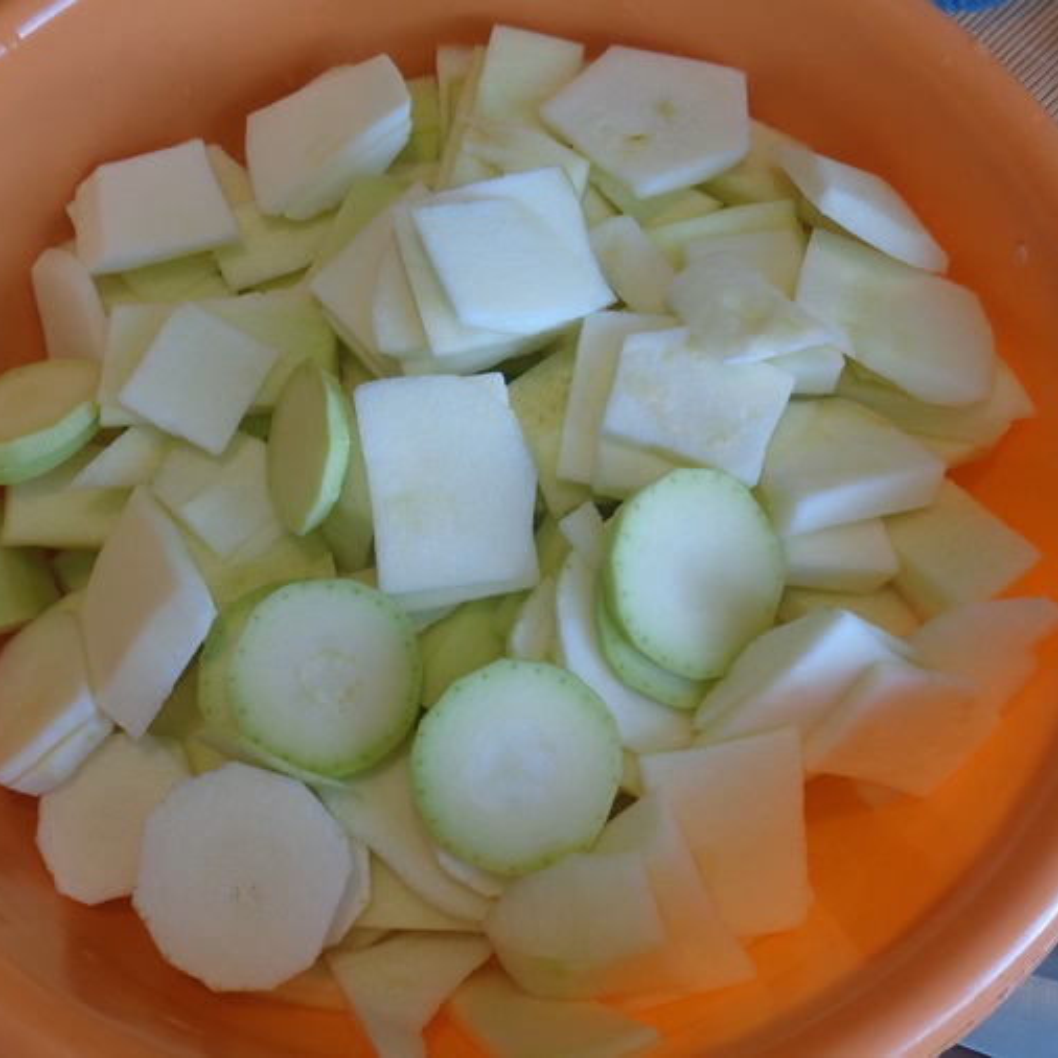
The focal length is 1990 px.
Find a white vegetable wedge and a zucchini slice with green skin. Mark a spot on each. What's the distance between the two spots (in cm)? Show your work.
White vegetable wedge: pixel (143, 613), depth: about 48.2 cm
Zucchini slice with green skin: pixel (517, 766), depth: about 47.2 cm
Gap across the image: about 9.7 cm
Depth gap = 48.2 - 47.2 = 1.0 cm
Straight-line distance = sqrt(gap across the image^2 + depth gap^2) = sqrt(9.7^2 + 1.0^2) = 9.8 cm
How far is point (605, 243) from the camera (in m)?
0.532
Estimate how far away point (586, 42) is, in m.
0.574
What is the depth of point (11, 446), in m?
0.503
